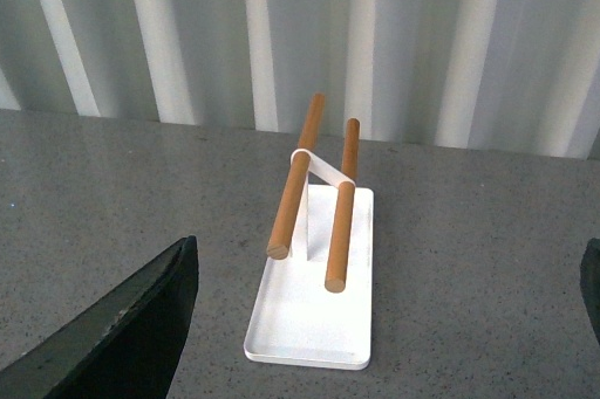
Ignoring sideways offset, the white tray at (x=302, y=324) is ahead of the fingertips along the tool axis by 8.3 inches.
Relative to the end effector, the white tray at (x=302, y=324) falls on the left.
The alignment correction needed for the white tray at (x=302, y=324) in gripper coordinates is 1.8 inches left and 10.6 inches down.
